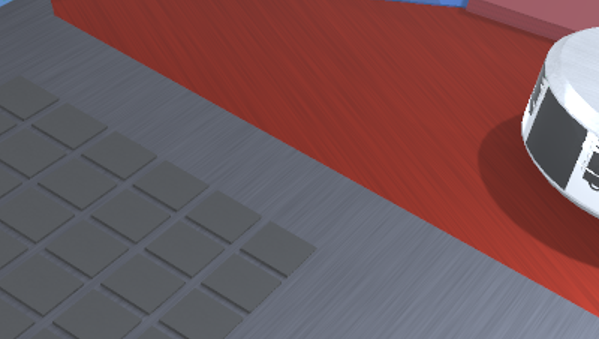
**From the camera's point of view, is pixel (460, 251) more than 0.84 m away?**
No

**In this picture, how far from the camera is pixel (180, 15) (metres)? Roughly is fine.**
Approximately 0.47 m

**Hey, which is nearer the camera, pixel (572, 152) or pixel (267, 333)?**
Pixel (267, 333)

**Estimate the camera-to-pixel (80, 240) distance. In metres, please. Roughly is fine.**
Approximately 0.35 m

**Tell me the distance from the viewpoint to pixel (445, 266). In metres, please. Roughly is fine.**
Approximately 0.38 m

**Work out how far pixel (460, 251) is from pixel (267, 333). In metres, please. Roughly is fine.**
Approximately 0.07 m

